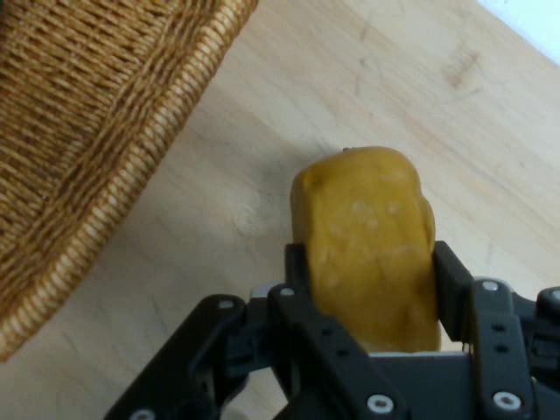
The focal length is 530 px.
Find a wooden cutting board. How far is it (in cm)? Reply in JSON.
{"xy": [263, 166], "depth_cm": 24.8}
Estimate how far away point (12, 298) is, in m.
0.21
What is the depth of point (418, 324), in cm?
17.0
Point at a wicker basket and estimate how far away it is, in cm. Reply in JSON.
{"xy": [79, 131], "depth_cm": 23.6}
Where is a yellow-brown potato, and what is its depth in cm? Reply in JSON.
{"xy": [367, 244], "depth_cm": 17.5}
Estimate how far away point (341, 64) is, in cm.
26.1
